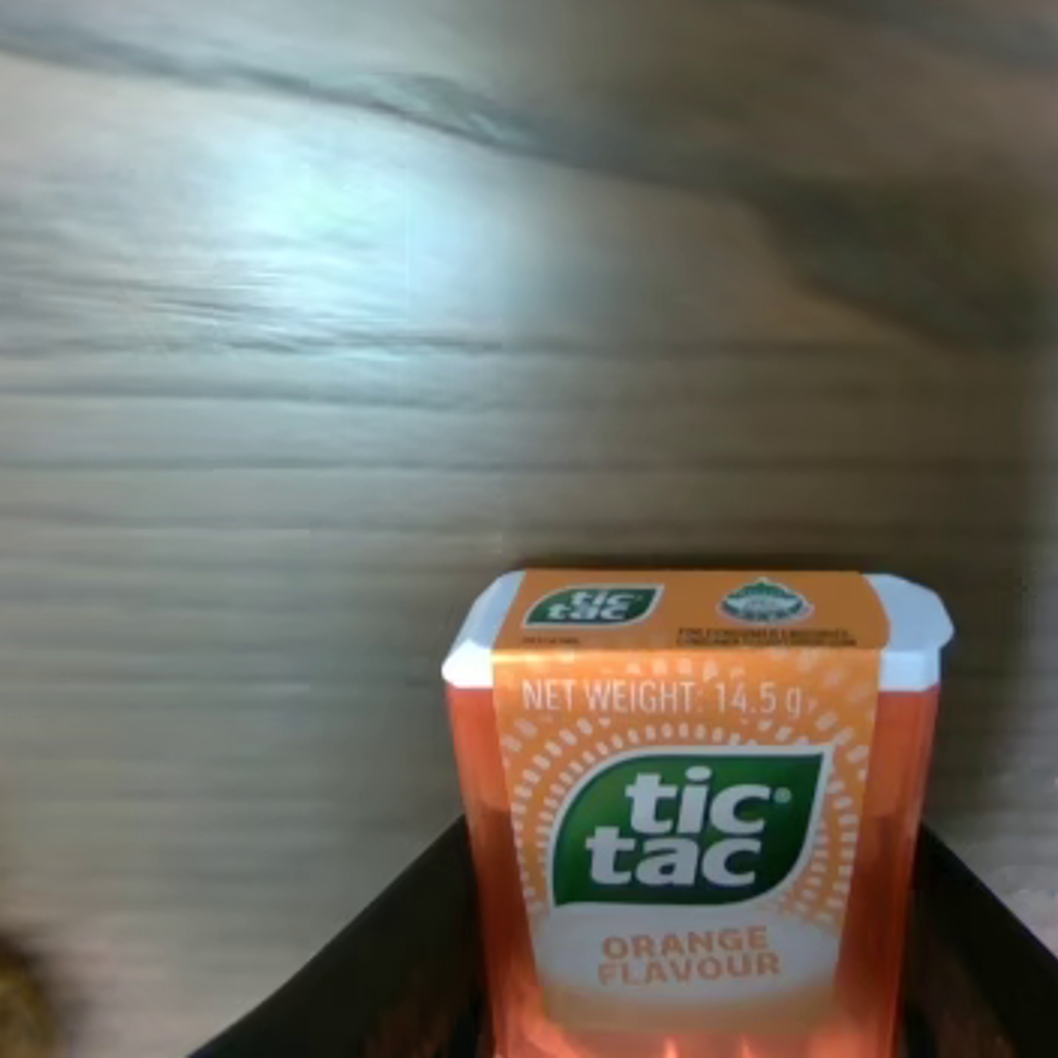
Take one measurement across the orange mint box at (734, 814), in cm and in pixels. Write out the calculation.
Actual size ≈ 3.6 cm
Opposite edges: (467, 814), (918, 814)
Size in the image = 918 - 467 = 451 px
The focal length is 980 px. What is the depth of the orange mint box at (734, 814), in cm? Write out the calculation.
Distance from the camera = focal length * actual size / size in the image = 980 * 3.6 / 451 = 7.8 cm
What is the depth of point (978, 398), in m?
0.091
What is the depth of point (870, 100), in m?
0.082
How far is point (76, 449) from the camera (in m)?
0.087
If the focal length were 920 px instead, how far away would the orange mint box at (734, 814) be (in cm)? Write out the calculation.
Distance from the camera = focal length * actual size / size in the image = 920 * 3.6 / 451 = 7.3 cm
